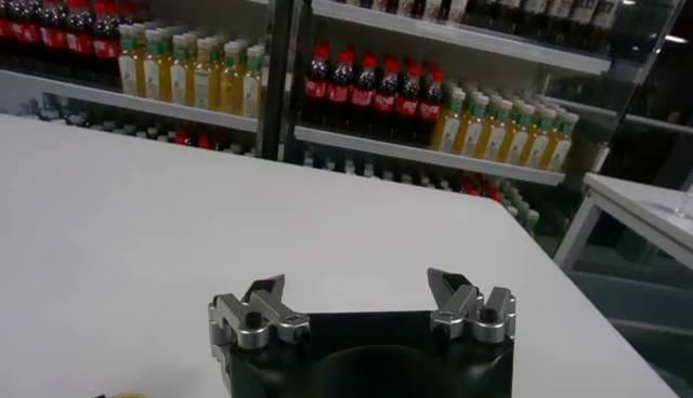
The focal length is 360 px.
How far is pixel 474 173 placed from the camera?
138.8 centimetres

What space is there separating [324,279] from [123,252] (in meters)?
0.209

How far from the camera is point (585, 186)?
1044 millimetres

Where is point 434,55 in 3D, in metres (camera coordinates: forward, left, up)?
(1.337, -0.322, 0.562)

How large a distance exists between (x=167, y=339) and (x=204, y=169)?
325mm

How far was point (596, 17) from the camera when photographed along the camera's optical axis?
3.337 feet

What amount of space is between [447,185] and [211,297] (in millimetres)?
1132

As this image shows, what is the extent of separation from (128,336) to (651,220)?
3.363 ft

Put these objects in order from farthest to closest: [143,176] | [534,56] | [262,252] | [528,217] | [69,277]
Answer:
[528,217], [534,56], [143,176], [262,252], [69,277]

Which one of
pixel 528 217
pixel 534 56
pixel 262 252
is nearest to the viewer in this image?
pixel 262 252

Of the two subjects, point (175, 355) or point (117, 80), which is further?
point (117, 80)

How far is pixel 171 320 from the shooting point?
304 mm

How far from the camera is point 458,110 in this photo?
3.679ft

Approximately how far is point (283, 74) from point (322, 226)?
0.635m

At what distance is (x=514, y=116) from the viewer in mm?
1133

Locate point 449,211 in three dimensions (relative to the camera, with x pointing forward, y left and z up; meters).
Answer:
(0.601, -0.170, -0.010)

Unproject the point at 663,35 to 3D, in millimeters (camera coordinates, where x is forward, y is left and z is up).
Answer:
(917, -811, 440)

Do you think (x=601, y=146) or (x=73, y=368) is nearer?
(x=73, y=368)

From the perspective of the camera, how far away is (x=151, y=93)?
108.9cm

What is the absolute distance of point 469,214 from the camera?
602mm

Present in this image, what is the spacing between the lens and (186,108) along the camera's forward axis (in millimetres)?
1076

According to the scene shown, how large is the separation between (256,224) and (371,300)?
0.587 ft
